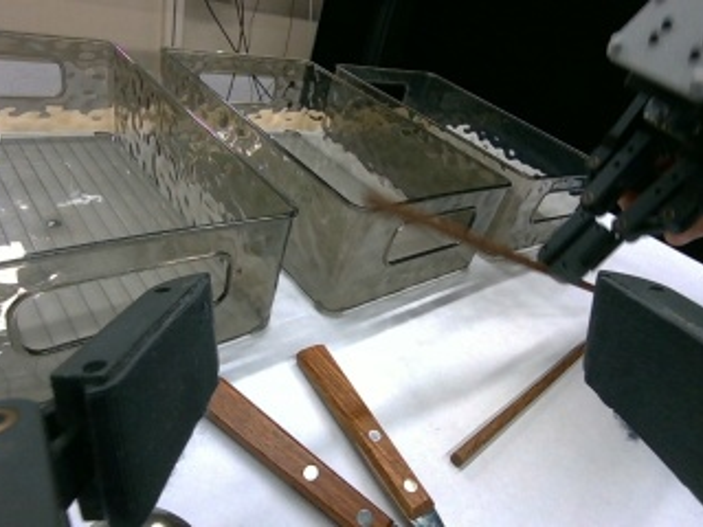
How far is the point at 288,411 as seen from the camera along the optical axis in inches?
8.93

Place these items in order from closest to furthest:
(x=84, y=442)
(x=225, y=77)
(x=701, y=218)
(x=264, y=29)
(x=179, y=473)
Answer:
(x=84, y=442)
(x=179, y=473)
(x=701, y=218)
(x=225, y=77)
(x=264, y=29)

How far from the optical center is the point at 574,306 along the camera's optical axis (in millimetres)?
375

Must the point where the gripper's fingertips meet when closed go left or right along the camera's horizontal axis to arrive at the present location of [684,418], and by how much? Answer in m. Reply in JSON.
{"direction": "right", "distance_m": 0.042}

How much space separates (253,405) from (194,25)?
1.430 meters

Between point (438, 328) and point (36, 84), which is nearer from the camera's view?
point (438, 328)

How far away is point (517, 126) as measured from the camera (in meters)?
0.519

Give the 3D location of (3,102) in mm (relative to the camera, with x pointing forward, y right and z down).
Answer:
(349, -252, -117)

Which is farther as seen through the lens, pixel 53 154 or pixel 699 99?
pixel 53 154

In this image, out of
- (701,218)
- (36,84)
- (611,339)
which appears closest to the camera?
(611,339)

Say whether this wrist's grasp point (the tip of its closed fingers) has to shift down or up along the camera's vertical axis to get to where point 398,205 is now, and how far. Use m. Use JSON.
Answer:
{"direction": "up", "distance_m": 0.040}

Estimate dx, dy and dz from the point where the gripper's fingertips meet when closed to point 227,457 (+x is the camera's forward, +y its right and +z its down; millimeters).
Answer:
(87, -65, 74)

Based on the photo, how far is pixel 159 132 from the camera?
0.332 meters

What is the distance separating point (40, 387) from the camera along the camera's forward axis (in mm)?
190

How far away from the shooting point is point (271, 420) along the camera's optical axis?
0.684ft

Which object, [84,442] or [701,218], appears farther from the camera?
[701,218]

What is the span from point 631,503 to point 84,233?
33.8cm

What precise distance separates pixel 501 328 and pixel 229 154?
0.210m

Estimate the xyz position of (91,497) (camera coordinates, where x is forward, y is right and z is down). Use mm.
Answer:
(68, -37, 33)

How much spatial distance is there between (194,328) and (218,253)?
12.5 cm

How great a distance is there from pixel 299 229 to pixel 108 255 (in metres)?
0.127

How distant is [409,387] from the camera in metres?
0.259

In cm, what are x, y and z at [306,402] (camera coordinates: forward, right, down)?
(23.4, -2.2, 6.8)

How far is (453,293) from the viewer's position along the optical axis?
1.136 ft

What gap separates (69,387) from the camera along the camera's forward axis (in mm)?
63

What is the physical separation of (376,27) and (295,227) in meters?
1.180

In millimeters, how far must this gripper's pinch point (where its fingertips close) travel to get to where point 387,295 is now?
206
